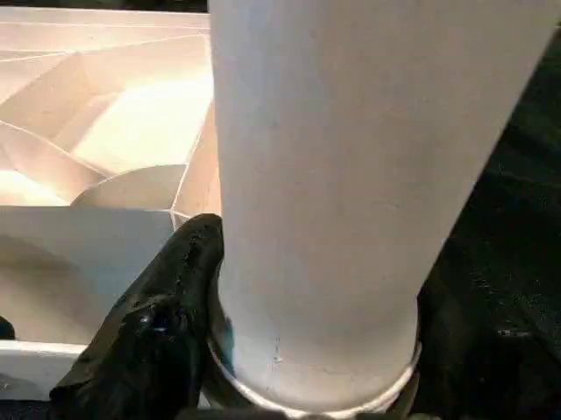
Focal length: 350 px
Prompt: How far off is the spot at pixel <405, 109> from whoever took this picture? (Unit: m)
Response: 0.047 m

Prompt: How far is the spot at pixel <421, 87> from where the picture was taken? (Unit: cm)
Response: 4.5 cm

